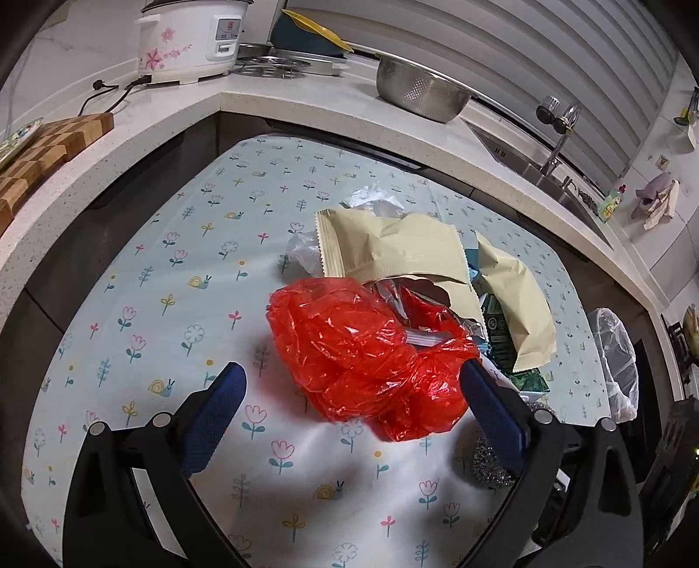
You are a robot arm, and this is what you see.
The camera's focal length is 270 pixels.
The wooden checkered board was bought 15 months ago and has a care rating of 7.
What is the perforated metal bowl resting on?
It is resting on the pale kitchen counter.
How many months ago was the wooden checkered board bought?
15 months ago
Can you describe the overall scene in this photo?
This is a kitchen with a pale counter running around a table that has a patterned cover. A pile of bags and packets sits on the table, and there is a sink with a tap on the right. Two dark gripper fingers reach in from the bottom of the view.
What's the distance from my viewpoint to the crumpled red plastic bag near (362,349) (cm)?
Approx. 12.3 centimeters.
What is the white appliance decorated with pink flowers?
It looks like a rice cooker.
